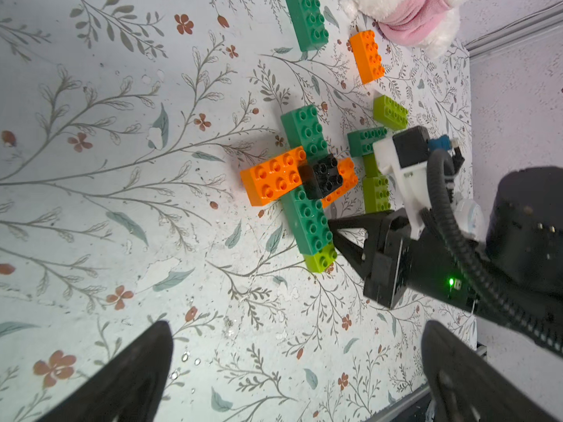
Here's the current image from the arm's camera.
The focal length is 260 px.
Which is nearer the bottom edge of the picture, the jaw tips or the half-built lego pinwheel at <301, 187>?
the jaw tips
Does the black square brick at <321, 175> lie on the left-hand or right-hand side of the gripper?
right
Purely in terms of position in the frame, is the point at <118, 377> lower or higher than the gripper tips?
lower
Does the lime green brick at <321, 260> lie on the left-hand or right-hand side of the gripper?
right
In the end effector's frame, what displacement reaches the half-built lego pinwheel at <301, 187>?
1 mm to the right, 30 mm down, 165 mm forward
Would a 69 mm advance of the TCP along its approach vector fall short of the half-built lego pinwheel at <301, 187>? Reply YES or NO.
YES
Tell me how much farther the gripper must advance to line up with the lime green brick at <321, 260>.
151 mm
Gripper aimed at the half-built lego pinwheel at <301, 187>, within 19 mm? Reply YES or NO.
NO
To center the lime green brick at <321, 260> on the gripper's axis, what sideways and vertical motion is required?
22 mm to the right, 103 mm down
